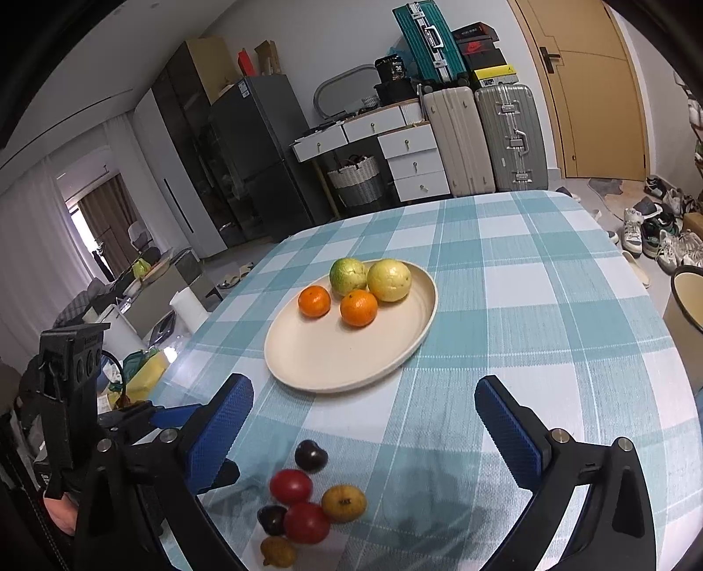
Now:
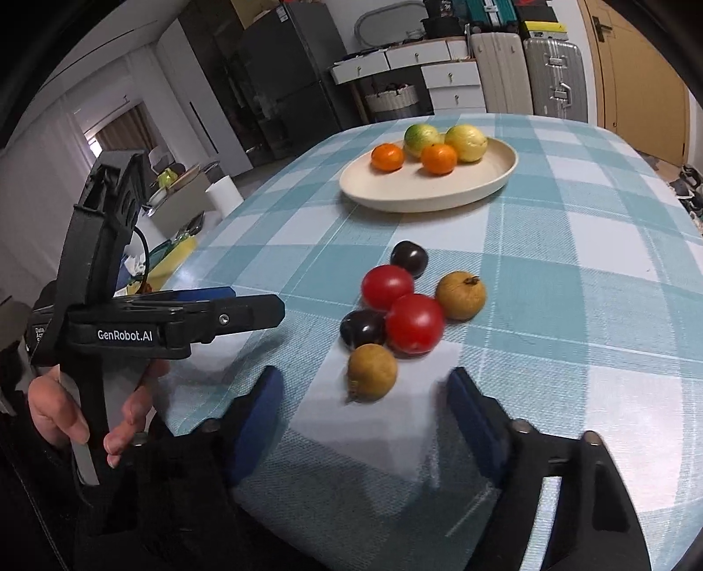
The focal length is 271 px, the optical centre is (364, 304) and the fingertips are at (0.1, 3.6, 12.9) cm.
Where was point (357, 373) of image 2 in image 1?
[266, 555]
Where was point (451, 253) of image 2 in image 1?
[353, 441]
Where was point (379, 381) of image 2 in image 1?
[281, 562]
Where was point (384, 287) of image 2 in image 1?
[287, 489]
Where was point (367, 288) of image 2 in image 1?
[274, 487]
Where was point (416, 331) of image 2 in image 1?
[305, 532]
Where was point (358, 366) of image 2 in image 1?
[266, 552]
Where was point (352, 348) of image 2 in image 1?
[266, 534]
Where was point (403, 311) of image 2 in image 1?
[297, 515]
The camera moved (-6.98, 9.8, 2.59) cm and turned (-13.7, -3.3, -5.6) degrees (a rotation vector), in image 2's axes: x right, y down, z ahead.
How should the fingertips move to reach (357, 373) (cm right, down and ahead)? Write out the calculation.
In image 1: (266, 555)
Lens distortion: too large to triangulate
Estimated depth ≈ 12.7 cm
Right of the camera = (x − centre x) × depth ÷ focal length = (357 − 364) × 12.7 ÷ 271 = -0.3 cm
Down from the camera = (y − centre y) × depth ÷ focal length = (373 − 304) × 12.7 ÷ 271 = 3.2 cm
From the fingertips = (right, down, depth) − fingertips = (-0.3, 3.2, 12.7) − (0.1, 3.6, 12.9) = (-0.4, -0.4, -0.2) cm
Would closing now pinch that exact spot? yes
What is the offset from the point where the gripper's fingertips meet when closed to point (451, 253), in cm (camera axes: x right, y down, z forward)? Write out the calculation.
In image 1: (353, 441)
Lens distortion: too large to triangulate
Estimated depth ≈ 19.3 cm
Right of the camera ≈ 6.5 cm
Down from the camera ≈ -3.8 cm
From the fingertips = (right, down, depth) − fingertips = (6.5, -3.8, 19.3) − (0.1, 3.6, 12.9) = (6.4, -7.4, 6.4) cm
Would closing now pinch that exact spot? no
